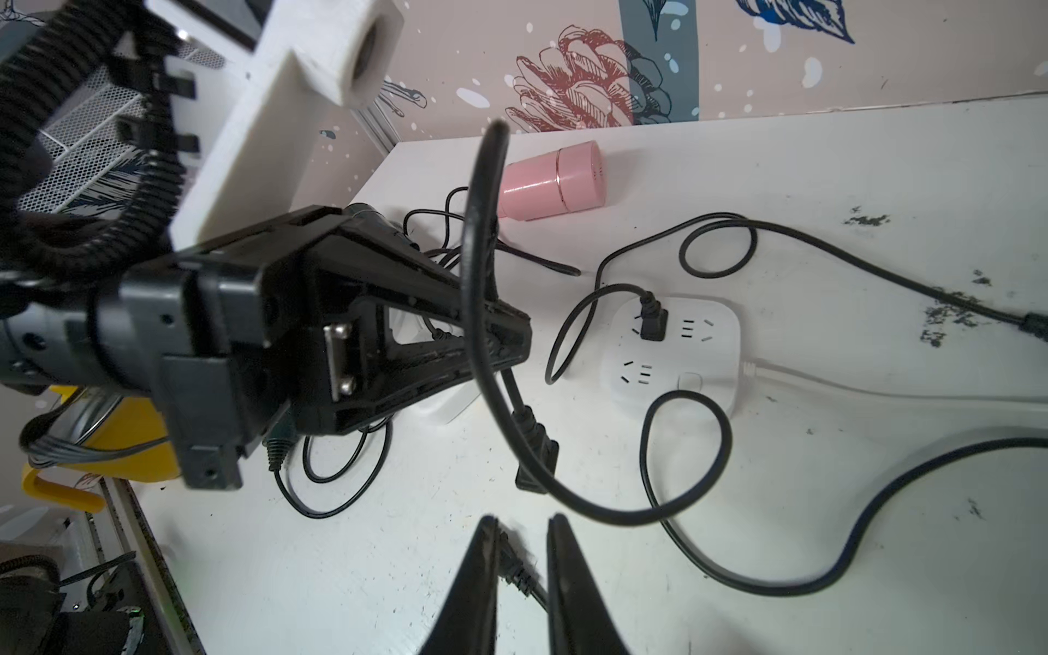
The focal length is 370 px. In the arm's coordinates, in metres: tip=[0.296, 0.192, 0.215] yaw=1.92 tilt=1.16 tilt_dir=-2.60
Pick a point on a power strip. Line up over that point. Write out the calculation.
Power strip: pixel (715, 340)
Spot straight below the gripper: (640, 591)
Offset right in the image: about 0.087 m
Offset up in the image: about 0.144 m
Image right, in the arm's axes = (cos(yaw), sin(yaw)) = (cos(1.92), sin(1.92)) = (-0.342, 0.940)
Image up, in the arm's axes = (-sin(yaw), cos(yaw)) = (-0.940, -0.342)
Move = offset right * image right + offset up * image up = 0.087 * (-0.342, 0.940) + 0.144 * (-0.940, -0.342) = (-0.165, 0.033) m
Goal = tip + move = (0.296, 0.192) + (-0.165, 0.033) = (0.131, 0.225) m
Distance to move = sqrt((-0.165)^2 + 0.033^2) = 0.168 m
Lined up to begin with (within 0.02 m)? 0.168 >= 0.02, so no
